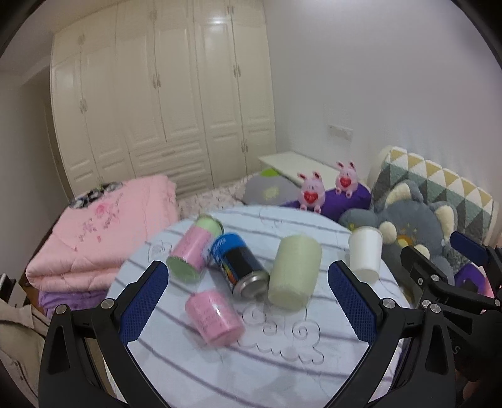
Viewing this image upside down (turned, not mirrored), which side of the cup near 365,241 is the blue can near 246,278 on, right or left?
right
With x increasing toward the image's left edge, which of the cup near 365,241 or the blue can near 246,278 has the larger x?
the blue can
